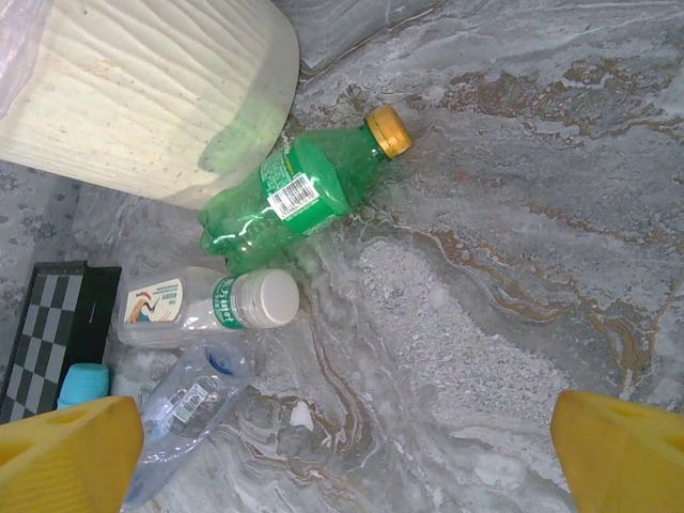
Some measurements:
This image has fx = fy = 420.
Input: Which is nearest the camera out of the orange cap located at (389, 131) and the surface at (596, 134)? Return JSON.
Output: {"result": "surface at (596, 134)"}
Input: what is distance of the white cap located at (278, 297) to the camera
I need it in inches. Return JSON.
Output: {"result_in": 11.1}
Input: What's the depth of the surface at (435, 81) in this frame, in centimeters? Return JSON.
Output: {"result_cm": 27.7}
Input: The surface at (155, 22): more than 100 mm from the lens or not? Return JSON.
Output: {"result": true}
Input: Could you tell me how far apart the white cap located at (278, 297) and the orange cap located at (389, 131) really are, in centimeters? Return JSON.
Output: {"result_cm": 12.9}
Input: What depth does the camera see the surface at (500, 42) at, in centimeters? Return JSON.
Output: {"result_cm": 25.3}
